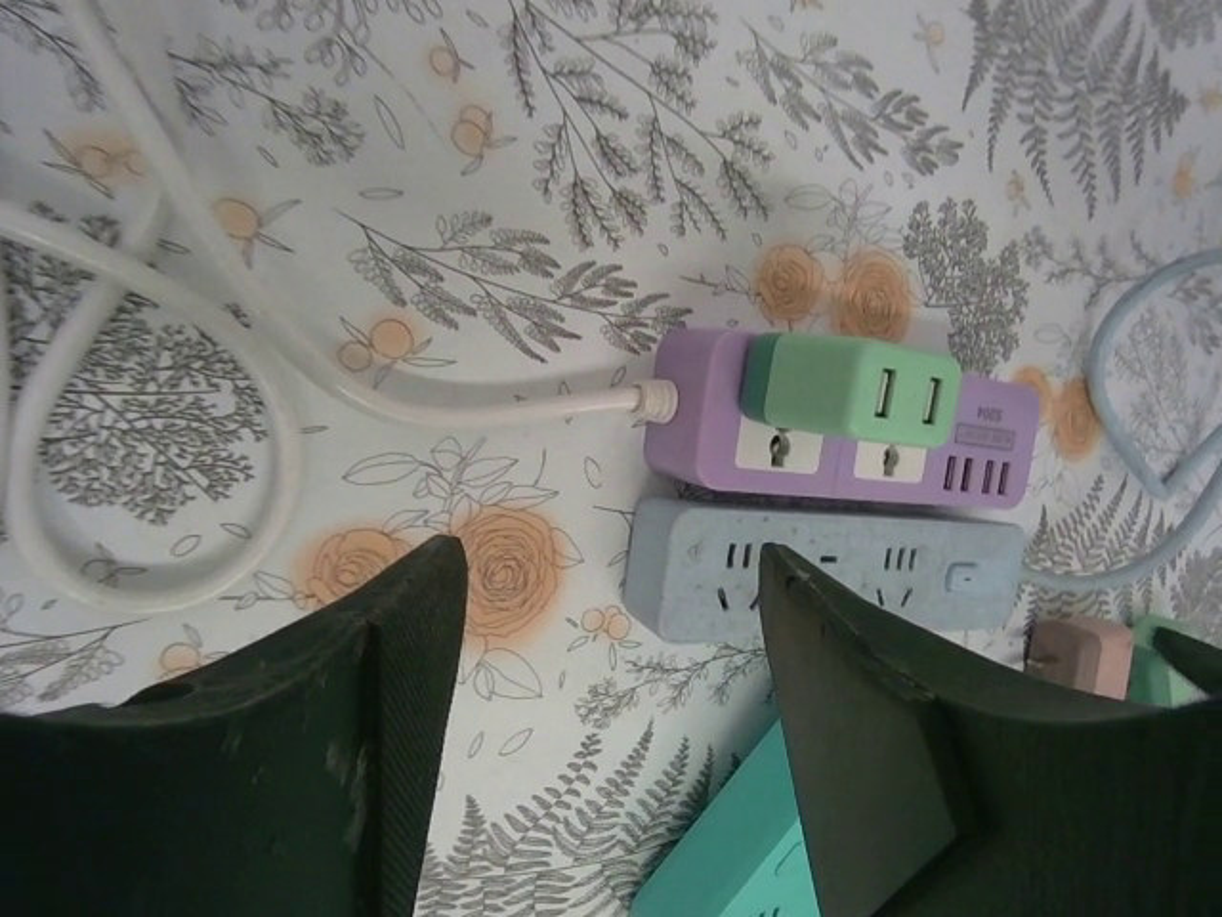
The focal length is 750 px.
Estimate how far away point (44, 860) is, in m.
0.046
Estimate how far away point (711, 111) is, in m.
0.243
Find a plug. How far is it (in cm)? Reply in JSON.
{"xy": [867, 390], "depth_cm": 18.7}
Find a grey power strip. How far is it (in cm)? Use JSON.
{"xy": [944, 574], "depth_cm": 28.5}
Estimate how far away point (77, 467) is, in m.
0.179
